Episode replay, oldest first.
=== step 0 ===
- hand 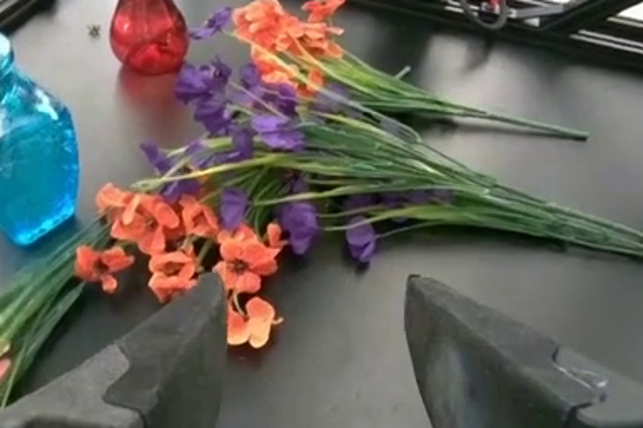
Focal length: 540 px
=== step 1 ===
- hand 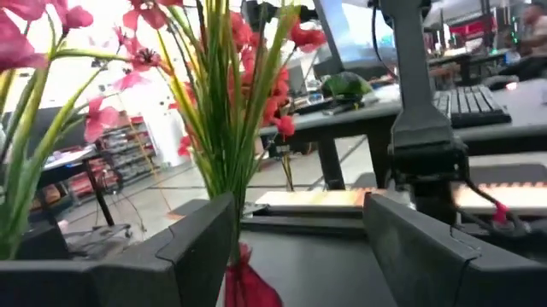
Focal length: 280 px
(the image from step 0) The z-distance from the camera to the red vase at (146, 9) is 45.1 cm.
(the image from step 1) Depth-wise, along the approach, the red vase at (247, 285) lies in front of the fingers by 11.7 cm.
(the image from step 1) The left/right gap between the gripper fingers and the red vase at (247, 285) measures 3.9 cm left.
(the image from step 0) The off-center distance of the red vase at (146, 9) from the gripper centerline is 11.5 cm left.
